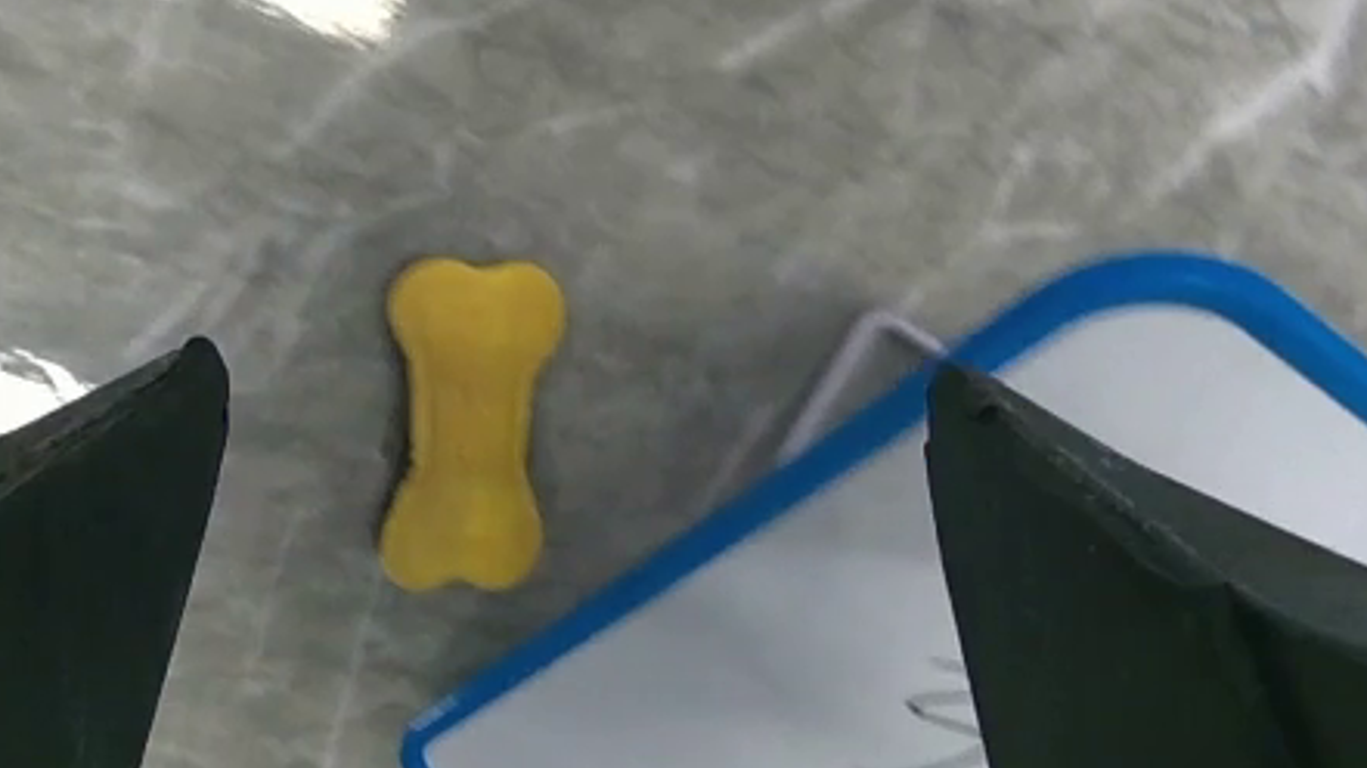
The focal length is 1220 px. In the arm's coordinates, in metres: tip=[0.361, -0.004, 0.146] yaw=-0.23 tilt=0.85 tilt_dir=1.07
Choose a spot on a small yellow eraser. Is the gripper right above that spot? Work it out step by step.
Small yellow eraser: at (478, 329)
Going straight down, the gripper lands at: (444, 286)
Error right in the image ≈ 0.007 m
Error up in the image ≈ -0.010 m
Image right, in the arm's axes = (cos(yaw), sin(yaw)) = (cos(-0.23), sin(-0.23)) = (0.974, -0.228)
Image up, in the arm's axes = (-sin(yaw), cos(yaw)) = (0.228, 0.974)
Move = error right * image right + error up * image up = 0.007 * (0.974, -0.228) + (-0.010) * (0.228, 0.974) = (0.005, -0.011) m
New position = tip + move = (0.361, -0.004) + (0.005, -0.011) = (0.366, -0.015) m
Length of the move = sqrt(0.005^2 + (-0.011)^2) = 0.012 m
Lined up (within 0.02 m)? 0.012 < 0.02, so yes
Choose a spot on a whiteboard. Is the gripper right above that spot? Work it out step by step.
Whiteboard: at (739, 732)
Going straight down, the gripper lands at: (444, 286)
Error right in the image ≈ 0.049 m
Error up in the image ≈ -0.082 m
Image right, in the arm's axes = (cos(yaw), sin(yaw)) = (cos(-0.23), sin(-0.23)) = (0.974, -0.228)
Image up, in the arm's axes = (-sin(yaw), cos(yaw)) = (0.228, 0.974)
Move = error right * image right + error up * image up = 0.049 * (0.974, -0.228) + (-0.082) * (0.228, 0.974) = (0.029, -0.091) m
New position = tip + move = (0.361, -0.004) + (0.029, -0.091) = (0.390, -0.095) m
Length of the move = sqrt(0.029^2 + (-0.091)^2) = 0.096 m
Lined up (within 0.02 m)? 0.096 >= 0.02, so no
